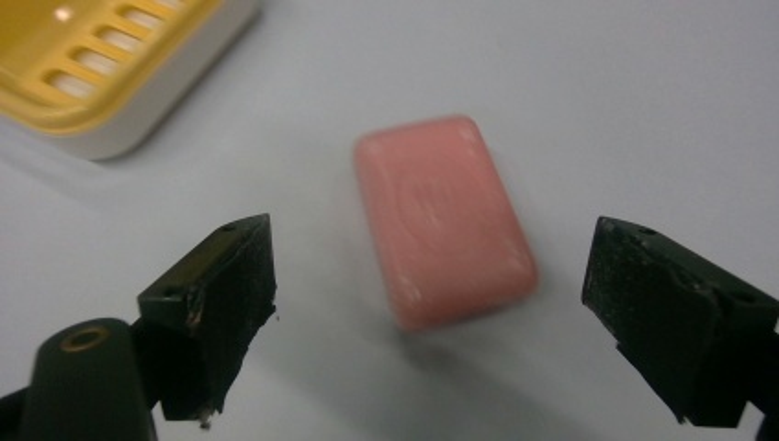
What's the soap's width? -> 5.2 centimeters
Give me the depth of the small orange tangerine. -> not in the image
